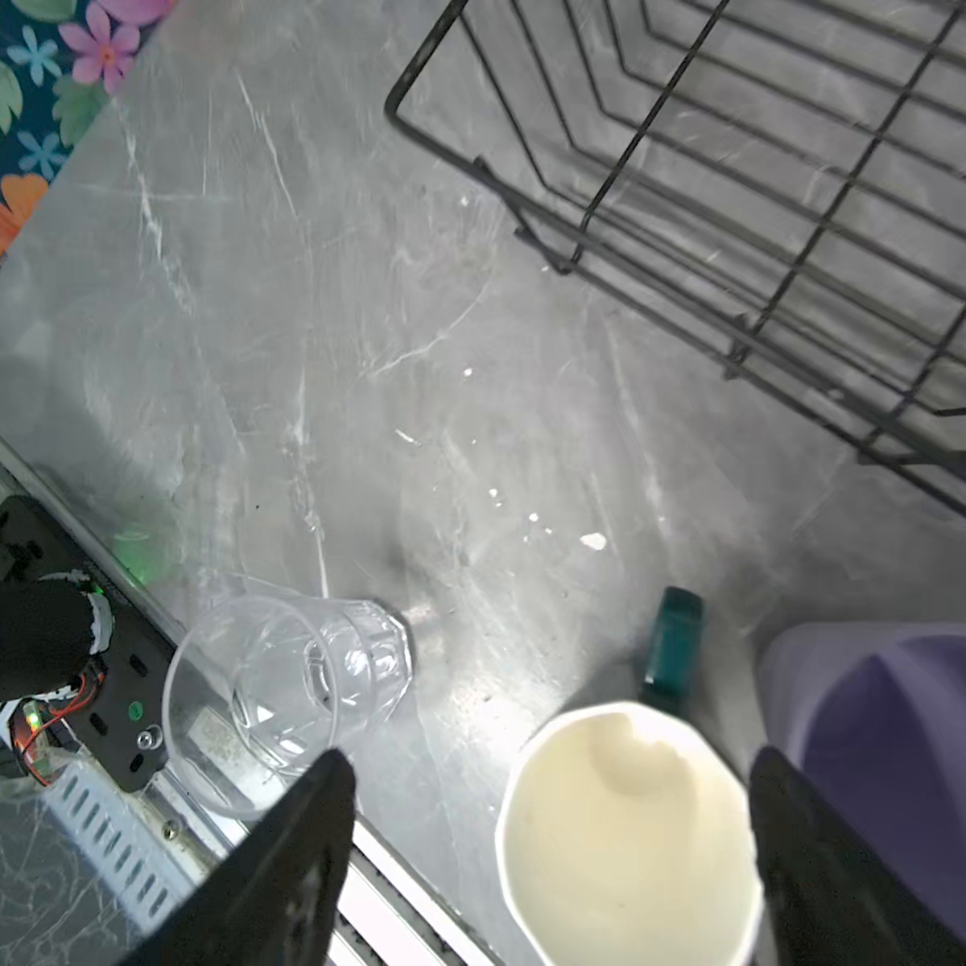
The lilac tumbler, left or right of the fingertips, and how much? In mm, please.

155 mm right.

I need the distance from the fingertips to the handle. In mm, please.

104 mm.

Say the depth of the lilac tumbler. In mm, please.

201 mm.

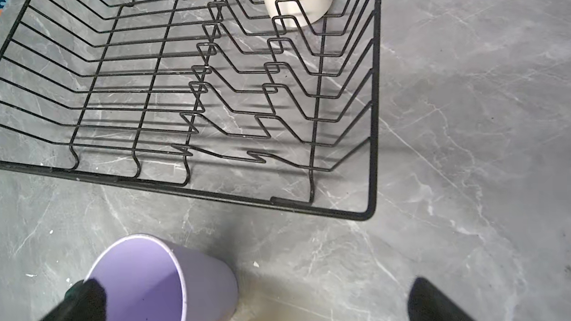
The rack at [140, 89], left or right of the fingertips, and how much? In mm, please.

160 mm left.

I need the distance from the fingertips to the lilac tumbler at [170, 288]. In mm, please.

240 mm.

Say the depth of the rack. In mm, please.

448 mm.

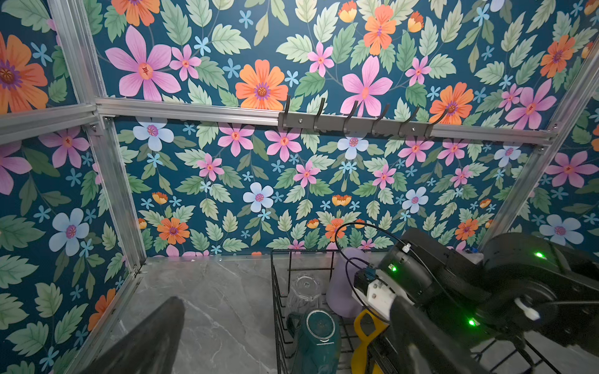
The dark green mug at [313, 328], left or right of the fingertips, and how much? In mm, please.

37 mm right.

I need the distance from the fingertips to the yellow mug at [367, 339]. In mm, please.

281 mm.

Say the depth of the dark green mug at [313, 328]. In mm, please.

329 mm.

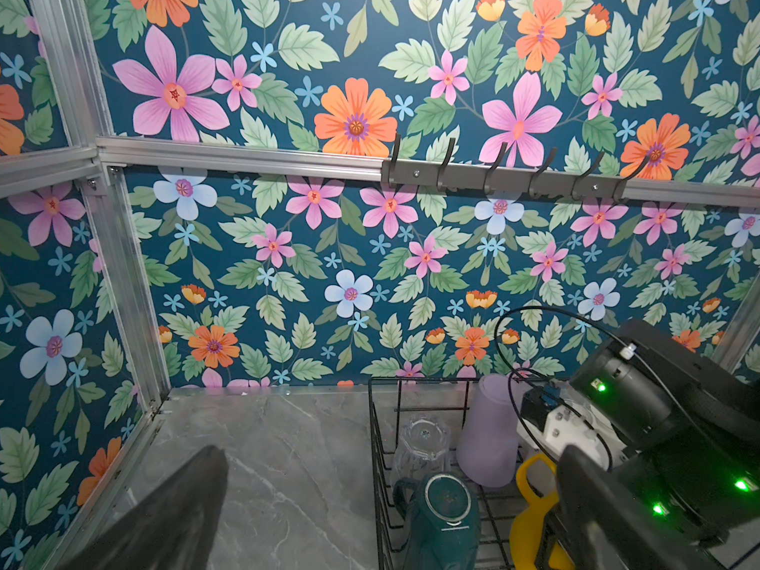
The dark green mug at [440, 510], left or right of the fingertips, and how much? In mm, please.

43 mm right.

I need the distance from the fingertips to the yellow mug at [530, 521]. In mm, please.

301 mm.

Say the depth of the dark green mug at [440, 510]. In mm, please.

326 mm.

